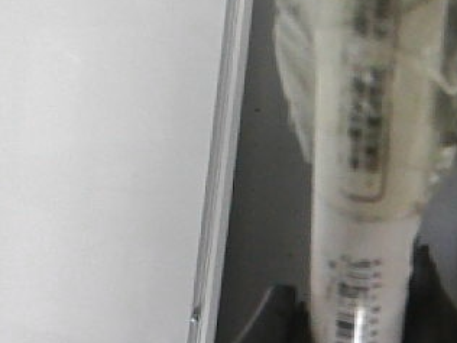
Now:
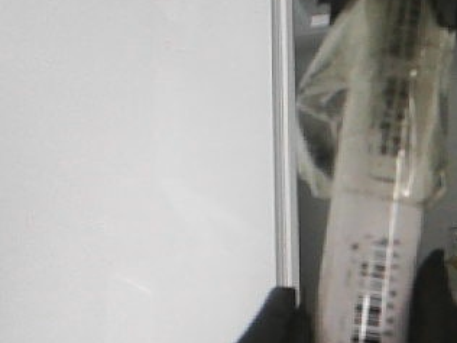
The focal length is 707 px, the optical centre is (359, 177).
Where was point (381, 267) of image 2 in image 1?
moved
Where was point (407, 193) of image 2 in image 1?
moved
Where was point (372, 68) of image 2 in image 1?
moved
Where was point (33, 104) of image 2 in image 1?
out of view
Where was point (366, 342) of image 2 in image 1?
moved
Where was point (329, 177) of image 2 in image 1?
moved
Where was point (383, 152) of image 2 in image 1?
moved
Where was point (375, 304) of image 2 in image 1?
moved
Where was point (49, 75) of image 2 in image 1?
out of view
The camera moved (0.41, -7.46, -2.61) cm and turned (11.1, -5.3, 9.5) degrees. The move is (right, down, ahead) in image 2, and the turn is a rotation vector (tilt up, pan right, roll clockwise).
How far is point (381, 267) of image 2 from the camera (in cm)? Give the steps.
Match in image 1: it moved, so can't triangulate
Depth by eye ≈ 10.7 cm
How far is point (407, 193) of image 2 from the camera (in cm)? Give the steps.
Match in image 1: it moved, so can't triangulate
Depth by eye ≈ 11.0 cm
